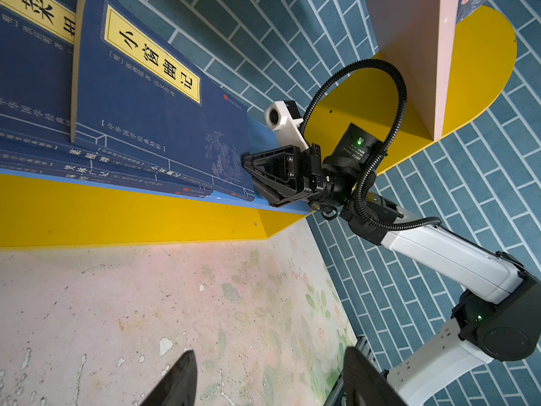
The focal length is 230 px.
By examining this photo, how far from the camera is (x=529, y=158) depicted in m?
0.602

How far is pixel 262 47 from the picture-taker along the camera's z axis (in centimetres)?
56.3

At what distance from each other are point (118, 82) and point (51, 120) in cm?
5.9

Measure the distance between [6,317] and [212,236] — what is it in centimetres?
27.7

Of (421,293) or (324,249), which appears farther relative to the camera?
(324,249)

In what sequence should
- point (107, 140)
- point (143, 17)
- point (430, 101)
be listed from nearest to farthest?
point (107, 140) < point (430, 101) < point (143, 17)

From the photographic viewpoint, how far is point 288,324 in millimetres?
516

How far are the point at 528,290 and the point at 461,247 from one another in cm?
8.2

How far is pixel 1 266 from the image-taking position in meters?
0.226

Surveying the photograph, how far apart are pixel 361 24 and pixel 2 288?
0.795m

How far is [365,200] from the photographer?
34.4 centimetres

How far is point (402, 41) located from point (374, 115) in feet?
0.573

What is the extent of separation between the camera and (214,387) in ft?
1.052

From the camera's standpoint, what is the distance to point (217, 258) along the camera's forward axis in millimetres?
443

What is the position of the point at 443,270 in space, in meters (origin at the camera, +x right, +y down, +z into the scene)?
(0.249, 0.092, 0.330)

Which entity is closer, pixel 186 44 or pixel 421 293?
pixel 186 44

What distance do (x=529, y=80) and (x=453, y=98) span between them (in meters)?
0.425

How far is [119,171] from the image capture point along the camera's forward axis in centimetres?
19.0

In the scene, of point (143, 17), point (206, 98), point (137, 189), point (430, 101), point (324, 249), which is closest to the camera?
point (137, 189)

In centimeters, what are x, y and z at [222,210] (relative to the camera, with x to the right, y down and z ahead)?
(-10.4, 1.9, 50.3)

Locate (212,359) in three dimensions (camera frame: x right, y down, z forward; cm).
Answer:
(-8.9, 22.4, 34.1)

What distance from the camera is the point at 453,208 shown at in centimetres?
67.9

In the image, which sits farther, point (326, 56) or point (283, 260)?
point (326, 56)
